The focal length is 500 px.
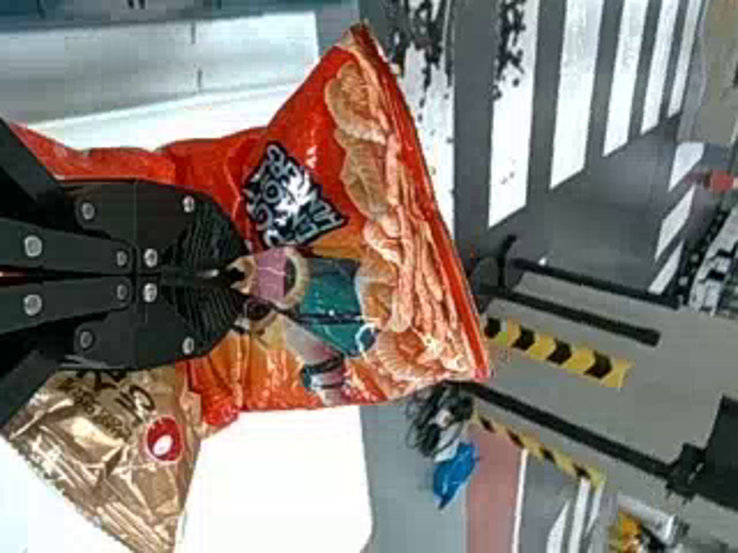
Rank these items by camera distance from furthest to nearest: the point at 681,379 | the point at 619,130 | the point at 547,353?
the point at 619,130, the point at 547,353, the point at 681,379

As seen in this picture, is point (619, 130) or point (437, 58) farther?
point (619, 130)

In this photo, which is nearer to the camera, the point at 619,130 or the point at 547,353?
the point at 547,353

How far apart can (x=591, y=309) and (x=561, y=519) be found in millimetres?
4065

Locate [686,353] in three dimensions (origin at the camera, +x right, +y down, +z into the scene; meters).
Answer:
(1.484, 0.363, 2.226)

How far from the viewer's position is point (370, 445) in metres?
2.205

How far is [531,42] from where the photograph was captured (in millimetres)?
2327

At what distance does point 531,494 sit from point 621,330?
3.004 m

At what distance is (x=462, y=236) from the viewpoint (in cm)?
231.8

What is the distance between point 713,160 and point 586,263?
18.720ft

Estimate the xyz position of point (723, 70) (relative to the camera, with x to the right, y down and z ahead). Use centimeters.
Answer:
(417.4, -244.3, 554.5)

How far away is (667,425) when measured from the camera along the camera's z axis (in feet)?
6.749

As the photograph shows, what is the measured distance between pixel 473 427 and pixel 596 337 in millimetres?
1037

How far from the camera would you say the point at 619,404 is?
2184 mm

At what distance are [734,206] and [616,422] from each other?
36.524 ft

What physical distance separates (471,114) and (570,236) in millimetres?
1722

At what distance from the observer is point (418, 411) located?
2441mm

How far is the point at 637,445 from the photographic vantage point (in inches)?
85.77

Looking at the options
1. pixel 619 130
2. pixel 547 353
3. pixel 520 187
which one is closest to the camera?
pixel 547 353

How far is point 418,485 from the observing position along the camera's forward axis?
2.679m

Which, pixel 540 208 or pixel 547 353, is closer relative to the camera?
pixel 547 353

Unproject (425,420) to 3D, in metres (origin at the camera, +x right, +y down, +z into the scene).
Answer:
(0.282, 0.713, 2.460)

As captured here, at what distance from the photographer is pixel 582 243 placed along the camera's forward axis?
145.97 inches
